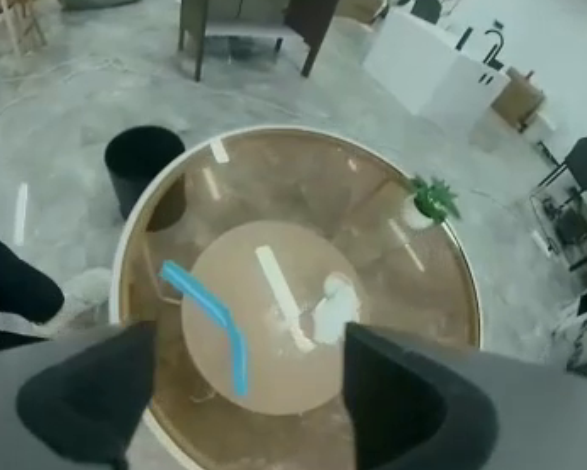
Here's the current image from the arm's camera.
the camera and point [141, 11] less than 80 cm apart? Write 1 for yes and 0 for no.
0
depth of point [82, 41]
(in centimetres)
~99.7 cm
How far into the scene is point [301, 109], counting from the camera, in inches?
~49.5 in
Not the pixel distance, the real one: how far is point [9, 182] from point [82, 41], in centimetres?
~120.7 cm
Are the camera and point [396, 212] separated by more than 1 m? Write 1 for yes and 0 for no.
0
